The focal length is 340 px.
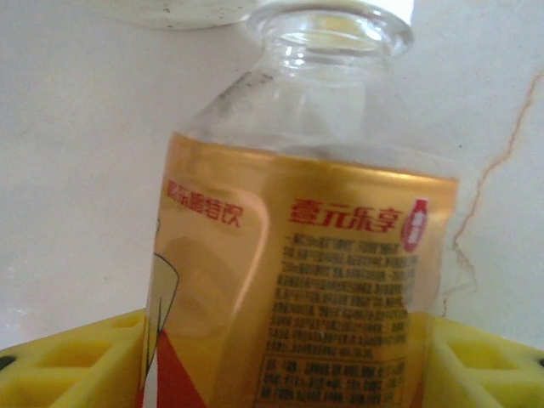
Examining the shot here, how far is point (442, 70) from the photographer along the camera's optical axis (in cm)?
8.5

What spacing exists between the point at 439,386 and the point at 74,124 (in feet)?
0.488

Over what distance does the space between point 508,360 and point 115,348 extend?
0.257 feet

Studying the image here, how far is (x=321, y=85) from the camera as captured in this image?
92 mm

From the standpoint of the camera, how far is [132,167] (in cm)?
12.7

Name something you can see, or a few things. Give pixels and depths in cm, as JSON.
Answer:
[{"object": "gold-labelled bottle", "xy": [297, 255], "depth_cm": 5.6}]

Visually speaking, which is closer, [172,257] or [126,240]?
[172,257]

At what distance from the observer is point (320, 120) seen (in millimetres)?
92

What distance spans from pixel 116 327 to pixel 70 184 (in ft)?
0.289

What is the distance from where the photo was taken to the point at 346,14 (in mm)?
84

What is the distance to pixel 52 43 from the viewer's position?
13.3cm

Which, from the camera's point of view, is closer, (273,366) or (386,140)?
(273,366)

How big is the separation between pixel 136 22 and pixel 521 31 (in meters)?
0.114

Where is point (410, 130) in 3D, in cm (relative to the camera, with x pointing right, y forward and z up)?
(3.7, 8.9, 2.0)

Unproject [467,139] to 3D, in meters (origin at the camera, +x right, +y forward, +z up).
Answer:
(0.051, 0.085, 0.016)

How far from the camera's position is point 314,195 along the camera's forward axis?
0.184 ft

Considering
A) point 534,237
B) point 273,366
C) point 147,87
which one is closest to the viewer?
point 273,366

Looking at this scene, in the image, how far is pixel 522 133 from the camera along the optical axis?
8.1 cm
